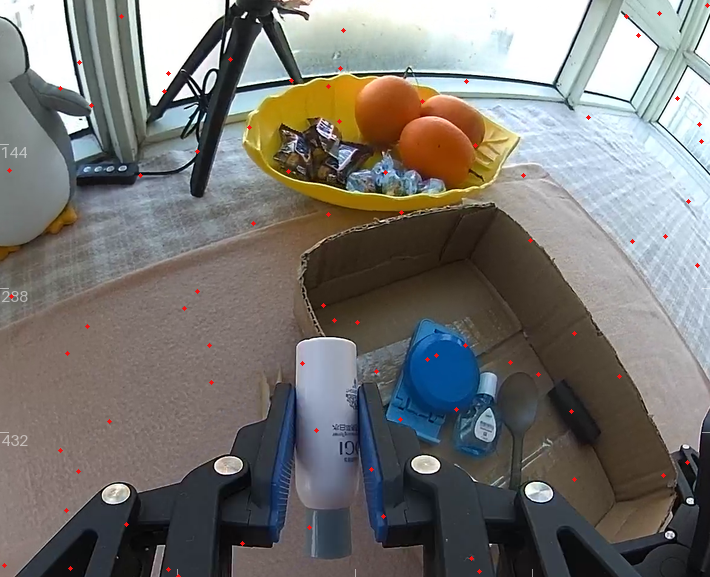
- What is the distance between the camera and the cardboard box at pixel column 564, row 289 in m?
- 0.229 meters.
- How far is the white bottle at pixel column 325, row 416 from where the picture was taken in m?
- 0.106 meters.
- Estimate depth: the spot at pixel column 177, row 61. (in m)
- 0.308 meters.
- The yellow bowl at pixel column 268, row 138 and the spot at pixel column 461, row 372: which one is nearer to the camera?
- The spot at pixel column 461, row 372.
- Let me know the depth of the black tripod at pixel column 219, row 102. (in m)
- 0.261 meters.
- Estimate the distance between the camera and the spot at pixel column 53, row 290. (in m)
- 0.219 meters.
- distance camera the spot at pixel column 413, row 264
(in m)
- 0.271 meters.
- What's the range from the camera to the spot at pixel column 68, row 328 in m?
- 0.204 meters.
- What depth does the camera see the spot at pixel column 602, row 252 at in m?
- 0.369 meters.
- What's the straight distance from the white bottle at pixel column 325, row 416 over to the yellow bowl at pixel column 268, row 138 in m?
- 0.280 meters.
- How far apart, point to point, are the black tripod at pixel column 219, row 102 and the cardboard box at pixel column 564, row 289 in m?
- 0.297 meters.
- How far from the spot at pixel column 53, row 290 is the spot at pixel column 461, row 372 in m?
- 0.300 meters.
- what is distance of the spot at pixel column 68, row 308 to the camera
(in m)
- 0.212 meters.
